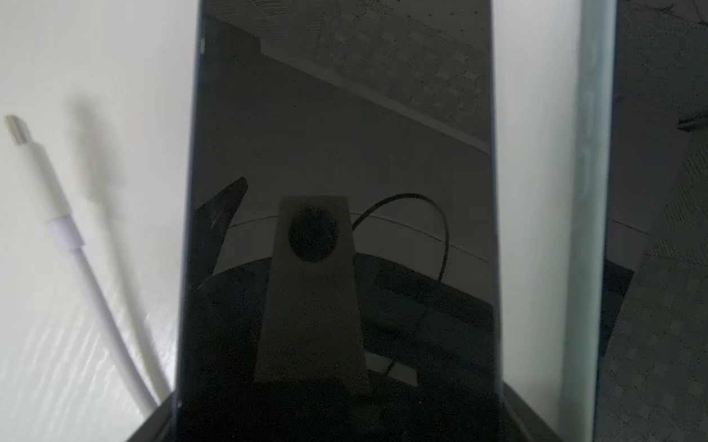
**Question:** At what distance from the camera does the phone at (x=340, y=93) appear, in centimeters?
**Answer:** ~9.2 centimeters

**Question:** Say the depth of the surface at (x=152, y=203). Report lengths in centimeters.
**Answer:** ~10.3 centimeters

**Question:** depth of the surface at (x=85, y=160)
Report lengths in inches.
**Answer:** ~4.1 inches

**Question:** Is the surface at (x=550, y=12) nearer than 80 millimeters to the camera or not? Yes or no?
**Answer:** no

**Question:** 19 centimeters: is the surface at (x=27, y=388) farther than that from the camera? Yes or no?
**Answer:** no

